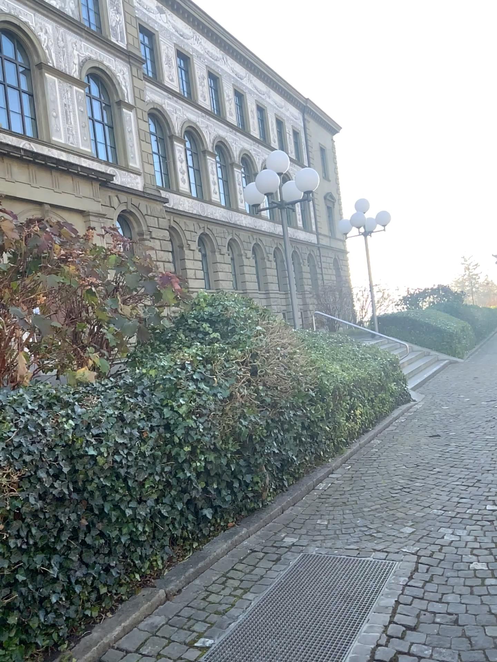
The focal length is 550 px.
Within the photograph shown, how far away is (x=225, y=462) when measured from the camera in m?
4.42

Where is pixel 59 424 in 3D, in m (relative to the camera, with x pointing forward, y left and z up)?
(3.08, 1.05, -0.56)

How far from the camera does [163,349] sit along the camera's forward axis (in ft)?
15.0

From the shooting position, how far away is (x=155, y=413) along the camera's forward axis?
12.4 feet

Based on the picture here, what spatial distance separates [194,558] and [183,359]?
142 centimetres

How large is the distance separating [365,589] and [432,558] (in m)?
0.57

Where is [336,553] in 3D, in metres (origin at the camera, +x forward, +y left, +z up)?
(3.63, -0.59, -1.52)

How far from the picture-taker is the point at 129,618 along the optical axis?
298cm

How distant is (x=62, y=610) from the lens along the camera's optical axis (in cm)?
278

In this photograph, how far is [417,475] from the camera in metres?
4.93

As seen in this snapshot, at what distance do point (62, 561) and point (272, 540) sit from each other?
161 cm

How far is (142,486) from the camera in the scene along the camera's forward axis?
11.2 ft

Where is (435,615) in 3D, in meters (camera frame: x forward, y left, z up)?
(2.78, -0.95, -1.48)

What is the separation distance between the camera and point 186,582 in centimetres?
336

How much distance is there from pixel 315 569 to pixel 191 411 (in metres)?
1.42

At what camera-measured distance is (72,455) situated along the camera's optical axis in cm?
306
